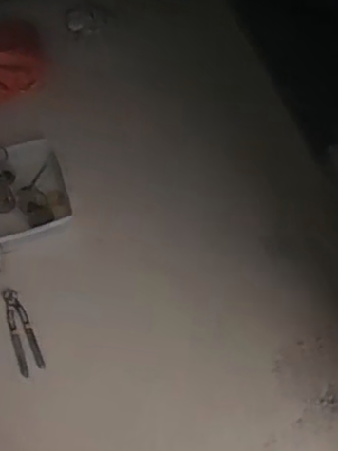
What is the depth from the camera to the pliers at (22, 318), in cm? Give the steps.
Opposite edges: (3, 289), (29, 376)
Real size across the line of sight ≈ 21.6 cm
Size in the image = √((29 - 3)² + (376 - 289)²) = 91 px
Focal length ≈ 570 px
Distance from the camera = focal length · real size / size in the image = 570 · 21.6 / 91 = 135.3 cm
